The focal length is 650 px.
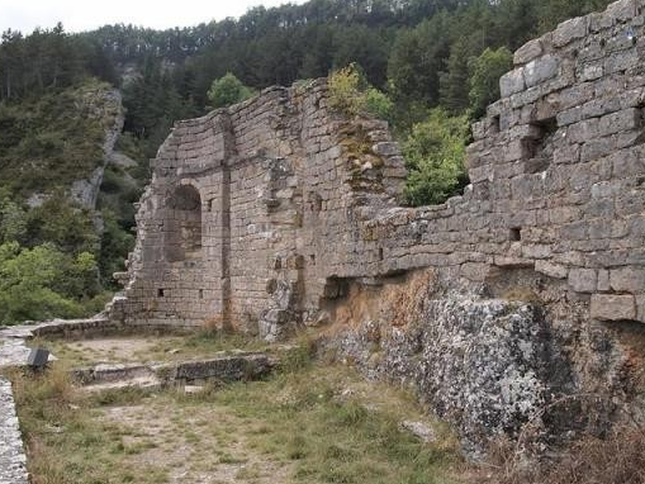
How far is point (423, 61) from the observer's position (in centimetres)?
5341

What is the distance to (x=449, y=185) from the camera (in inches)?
1121

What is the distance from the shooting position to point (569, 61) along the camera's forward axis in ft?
19.9

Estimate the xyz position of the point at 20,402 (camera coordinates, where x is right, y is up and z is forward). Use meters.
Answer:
(-3.69, -1.96, 8.09)

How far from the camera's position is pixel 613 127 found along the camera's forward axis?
5497mm

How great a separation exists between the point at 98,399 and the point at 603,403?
6519mm

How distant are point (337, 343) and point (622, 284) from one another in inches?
214

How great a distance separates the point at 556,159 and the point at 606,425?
248cm

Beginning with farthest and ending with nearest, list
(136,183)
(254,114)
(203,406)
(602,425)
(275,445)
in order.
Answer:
(136,183)
(254,114)
(203,406)
(275,445)
(602,425)

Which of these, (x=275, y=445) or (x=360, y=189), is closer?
(x=275, y=445)

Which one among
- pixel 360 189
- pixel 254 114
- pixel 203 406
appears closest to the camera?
pixel 203 406

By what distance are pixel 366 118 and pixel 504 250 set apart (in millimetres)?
4885

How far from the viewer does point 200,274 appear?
14.8 meters

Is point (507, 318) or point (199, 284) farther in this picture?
point (199, 284)

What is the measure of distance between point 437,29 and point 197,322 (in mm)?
51301

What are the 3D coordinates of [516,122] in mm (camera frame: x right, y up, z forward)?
(2060, 1273, 6796)

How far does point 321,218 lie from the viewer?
11.2m

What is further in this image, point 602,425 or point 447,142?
point 447,142

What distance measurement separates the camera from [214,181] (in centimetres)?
1447

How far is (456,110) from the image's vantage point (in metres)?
44.9

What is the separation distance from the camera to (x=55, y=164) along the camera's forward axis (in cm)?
5471

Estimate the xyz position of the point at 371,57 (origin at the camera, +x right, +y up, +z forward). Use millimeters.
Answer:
(4648, 17310, 60516)

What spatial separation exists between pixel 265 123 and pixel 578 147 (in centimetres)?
784
